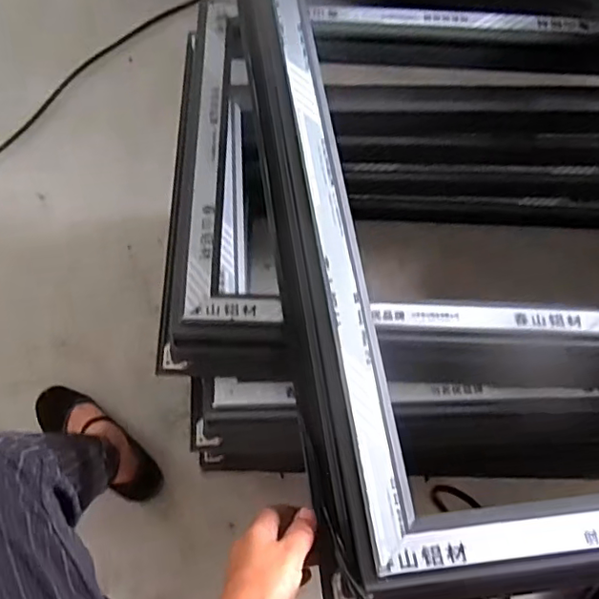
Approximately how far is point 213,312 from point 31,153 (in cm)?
78.3

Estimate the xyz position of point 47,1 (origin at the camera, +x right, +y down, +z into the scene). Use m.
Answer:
(-0.581, -0.677, 1.337)

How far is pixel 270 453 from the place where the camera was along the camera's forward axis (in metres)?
0.82

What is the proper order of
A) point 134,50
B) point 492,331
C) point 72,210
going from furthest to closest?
point 134,50 > point 72,210 > point 492,331

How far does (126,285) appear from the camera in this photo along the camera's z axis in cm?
103.3

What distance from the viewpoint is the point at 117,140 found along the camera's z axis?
120.1cm

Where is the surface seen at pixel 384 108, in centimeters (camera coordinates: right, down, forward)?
(13.3, -30.2, 95.8)

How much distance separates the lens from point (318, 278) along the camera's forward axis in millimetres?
533

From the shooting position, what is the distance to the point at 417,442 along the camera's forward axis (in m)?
0.88

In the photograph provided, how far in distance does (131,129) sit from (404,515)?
1037mm

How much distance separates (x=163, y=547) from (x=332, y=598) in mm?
480

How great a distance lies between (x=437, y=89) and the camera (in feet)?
3.05

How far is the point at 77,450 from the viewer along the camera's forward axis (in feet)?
1.84

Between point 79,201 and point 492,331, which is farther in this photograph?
point 79,201

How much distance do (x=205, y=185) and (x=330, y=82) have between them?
375mm

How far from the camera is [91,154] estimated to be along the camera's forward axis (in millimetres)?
1174

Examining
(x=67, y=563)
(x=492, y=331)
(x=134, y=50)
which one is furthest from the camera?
(x=134, y=50)

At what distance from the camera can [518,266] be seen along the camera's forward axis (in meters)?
1.18

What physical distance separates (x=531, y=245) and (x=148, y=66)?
88.7 centimetres

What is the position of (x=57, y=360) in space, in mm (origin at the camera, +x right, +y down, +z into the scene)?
(-426, 108, 972)

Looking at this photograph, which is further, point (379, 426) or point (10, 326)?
point (10, 326)

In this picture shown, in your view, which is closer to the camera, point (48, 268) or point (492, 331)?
point (492, 331)

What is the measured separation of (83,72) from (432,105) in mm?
771
